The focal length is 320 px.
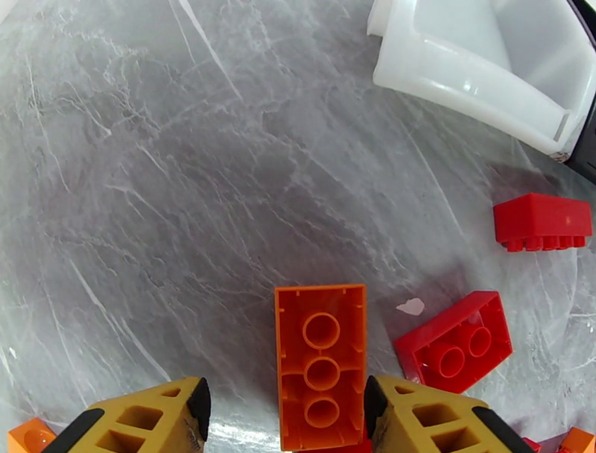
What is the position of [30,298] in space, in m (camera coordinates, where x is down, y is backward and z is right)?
(0.033, -0.119, -0.140)

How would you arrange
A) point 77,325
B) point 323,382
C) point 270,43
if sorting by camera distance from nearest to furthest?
point 323,382
point 77,325
point 270,43

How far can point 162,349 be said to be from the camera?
121 mm

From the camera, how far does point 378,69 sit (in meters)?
0.107

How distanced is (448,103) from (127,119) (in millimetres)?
151

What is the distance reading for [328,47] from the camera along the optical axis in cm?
14.1

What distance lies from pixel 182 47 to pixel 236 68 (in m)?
0.038

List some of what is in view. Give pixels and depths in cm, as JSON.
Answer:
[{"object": "red square brick", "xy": [455, 349], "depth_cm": 10.5}, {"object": "orange brick", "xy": [321, 358], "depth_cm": 9.6}]

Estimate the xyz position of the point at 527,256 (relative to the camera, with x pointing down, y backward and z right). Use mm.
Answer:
(11, -133, 133)

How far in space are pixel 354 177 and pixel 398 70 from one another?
0.051 metres

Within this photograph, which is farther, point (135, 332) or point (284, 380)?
point (135, 332)

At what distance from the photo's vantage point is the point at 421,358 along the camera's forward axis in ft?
0.360

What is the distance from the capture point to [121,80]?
135 mm

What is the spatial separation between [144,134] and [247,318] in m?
0.098

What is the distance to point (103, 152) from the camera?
0.130 metres

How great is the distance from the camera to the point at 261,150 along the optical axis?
0.435 feet

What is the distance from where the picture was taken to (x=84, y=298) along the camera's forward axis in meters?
0.121
